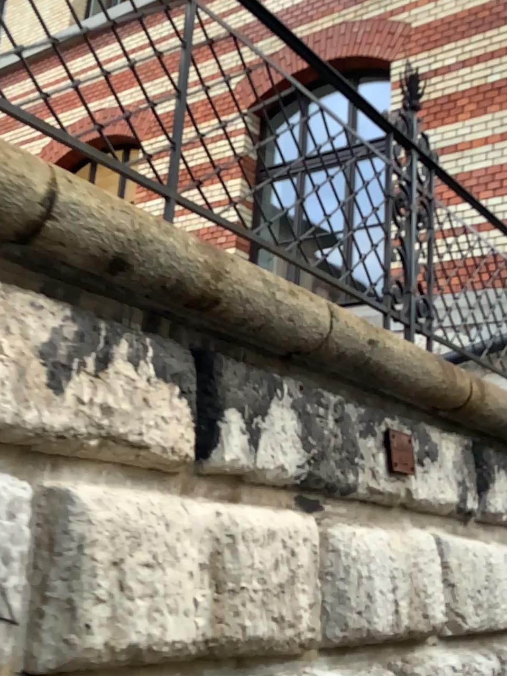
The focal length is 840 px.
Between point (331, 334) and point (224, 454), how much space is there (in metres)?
0.55

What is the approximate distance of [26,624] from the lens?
1.68 meters

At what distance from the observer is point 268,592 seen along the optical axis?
90.9 inches

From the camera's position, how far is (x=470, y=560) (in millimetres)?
3457

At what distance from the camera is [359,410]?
2958 mm

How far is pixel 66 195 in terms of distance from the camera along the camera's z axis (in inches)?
69.5

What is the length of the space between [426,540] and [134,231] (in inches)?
71.4

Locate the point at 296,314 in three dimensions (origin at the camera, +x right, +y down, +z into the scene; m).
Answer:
(0.13, -0.07, 2.45)

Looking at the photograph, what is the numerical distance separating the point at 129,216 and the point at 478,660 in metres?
2.38

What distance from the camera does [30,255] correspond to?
1.84m

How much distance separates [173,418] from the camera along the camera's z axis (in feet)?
6.99

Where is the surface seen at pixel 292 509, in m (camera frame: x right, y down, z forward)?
(0.11, 0.51, 2.54)

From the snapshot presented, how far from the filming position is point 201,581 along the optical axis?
6.84ft

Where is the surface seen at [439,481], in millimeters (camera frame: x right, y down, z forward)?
(740, 570, 3415)

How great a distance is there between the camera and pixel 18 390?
175 centimetres

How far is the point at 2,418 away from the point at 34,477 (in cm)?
19
